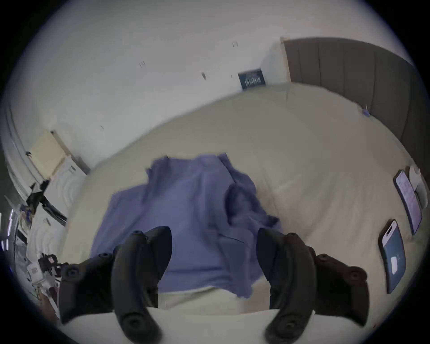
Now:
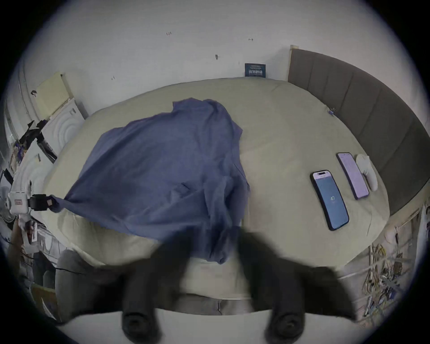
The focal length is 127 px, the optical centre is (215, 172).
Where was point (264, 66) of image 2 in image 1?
[260, 71]
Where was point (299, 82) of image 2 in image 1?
[308, 78]
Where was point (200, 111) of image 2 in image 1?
[198, 174]
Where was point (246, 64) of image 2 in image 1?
[239, 75]
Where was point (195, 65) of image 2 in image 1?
[182, 93]
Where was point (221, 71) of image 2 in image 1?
[214, 92]
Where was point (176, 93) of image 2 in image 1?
[167, 135]
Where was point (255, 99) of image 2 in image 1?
[272, 121]
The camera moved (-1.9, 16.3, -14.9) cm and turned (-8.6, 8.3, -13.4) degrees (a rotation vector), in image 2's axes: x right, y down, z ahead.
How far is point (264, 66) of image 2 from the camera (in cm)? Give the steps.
Same point in image 1: (260, 71)
Lens distortion: too large to triangulate
Depth ≈ 74.4 cm
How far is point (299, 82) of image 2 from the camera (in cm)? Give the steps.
Same point in image 1: (308, 78)
Lens distortion: too large to triangulate
Depth ≈ 58.2 cm
